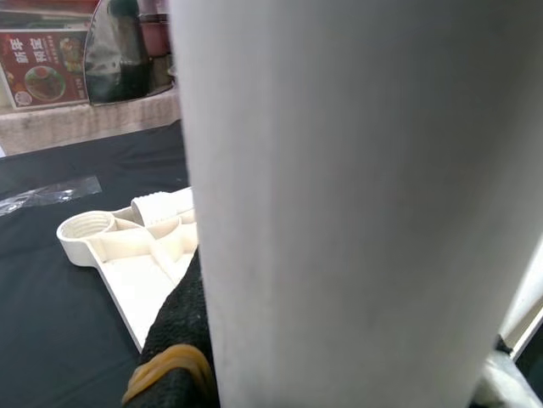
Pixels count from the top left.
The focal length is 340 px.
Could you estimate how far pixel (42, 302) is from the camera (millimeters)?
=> 311
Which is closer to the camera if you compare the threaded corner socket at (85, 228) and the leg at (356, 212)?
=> leg
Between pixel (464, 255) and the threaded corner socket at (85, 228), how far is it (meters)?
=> 0.387
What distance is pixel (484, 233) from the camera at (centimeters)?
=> 4.6
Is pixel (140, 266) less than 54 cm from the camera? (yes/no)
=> Yes.
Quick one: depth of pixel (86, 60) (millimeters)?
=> 953
